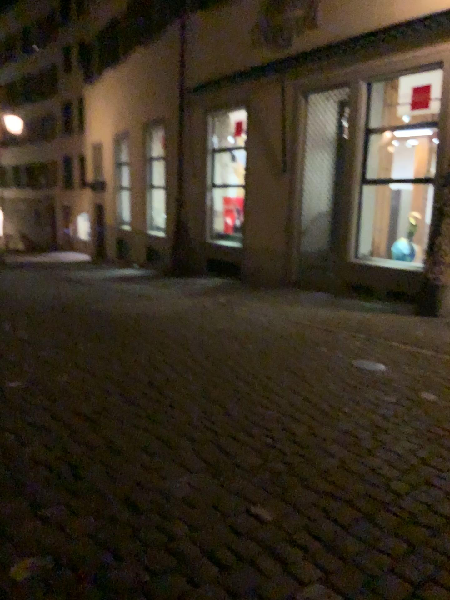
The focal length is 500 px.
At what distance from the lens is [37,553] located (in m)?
2.00

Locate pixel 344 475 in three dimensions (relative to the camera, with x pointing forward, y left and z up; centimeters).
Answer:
(271, -65, -98)

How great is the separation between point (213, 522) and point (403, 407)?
2.16m

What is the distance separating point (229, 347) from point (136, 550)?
117 inches

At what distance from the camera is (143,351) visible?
15.1ft

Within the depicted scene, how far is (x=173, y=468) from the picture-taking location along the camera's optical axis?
2658mm

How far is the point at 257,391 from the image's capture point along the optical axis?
398 cm

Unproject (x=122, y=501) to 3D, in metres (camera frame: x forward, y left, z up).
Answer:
(2.36, 0.48, -0.97)

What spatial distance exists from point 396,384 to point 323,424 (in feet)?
4.01

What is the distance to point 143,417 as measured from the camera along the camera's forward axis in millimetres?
3322

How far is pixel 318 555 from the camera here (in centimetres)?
204

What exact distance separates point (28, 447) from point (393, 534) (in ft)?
6.43

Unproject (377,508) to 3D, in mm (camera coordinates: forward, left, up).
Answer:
(2412, -734, -1031)

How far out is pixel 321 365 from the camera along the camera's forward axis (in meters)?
4.61

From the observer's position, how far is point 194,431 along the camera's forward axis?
3.17 meters

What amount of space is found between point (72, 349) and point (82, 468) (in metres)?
2.06

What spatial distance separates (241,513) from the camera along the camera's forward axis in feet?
7.56
